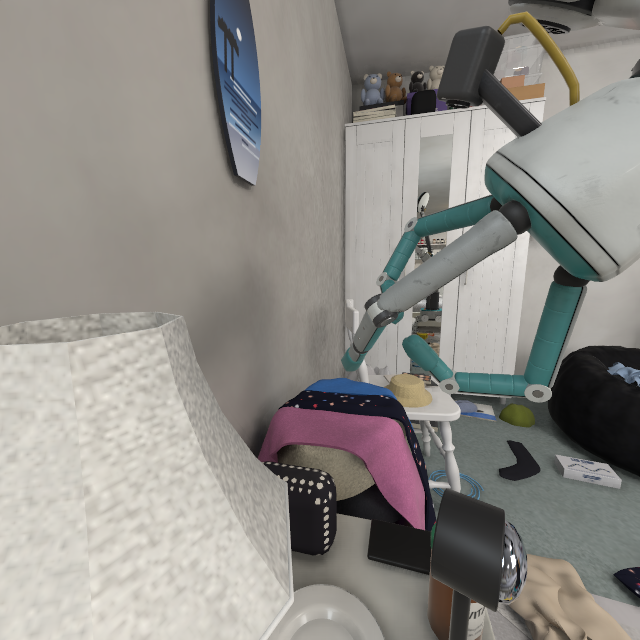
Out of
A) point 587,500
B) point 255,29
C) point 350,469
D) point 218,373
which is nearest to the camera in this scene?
point 350,469

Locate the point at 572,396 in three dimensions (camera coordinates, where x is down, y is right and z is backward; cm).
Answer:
(40.5, 133.6, -150.2)

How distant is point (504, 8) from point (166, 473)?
257.6 cm

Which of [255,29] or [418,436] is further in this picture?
[418,436]

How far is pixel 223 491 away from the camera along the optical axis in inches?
6.84

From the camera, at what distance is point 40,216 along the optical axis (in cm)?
27.9

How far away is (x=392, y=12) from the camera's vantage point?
1.604 meters

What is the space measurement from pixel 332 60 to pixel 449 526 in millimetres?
2036

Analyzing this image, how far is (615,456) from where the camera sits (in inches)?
51.86

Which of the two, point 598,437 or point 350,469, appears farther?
point 598,437

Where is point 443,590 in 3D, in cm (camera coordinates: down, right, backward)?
(30.9, 14.1, -32.4)

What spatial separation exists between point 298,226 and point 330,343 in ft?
2.704

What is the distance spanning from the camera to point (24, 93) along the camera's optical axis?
264 mm

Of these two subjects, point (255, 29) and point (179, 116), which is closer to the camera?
point (179, 116)

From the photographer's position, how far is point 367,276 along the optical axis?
2015 millimetres

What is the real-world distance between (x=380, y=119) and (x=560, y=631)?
236.3cm

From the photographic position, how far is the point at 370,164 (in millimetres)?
1884

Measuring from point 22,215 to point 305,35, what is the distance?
4.200 ft

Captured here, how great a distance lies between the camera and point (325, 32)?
136.3cm

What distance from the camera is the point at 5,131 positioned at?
0.252 metres

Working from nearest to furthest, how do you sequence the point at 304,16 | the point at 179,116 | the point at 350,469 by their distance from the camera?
the point at 179,116, the point at 350,469, the point at 304,16

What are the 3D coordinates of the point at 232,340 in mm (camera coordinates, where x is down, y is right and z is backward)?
(45, -194, -630)

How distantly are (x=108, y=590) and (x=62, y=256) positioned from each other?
0.311m
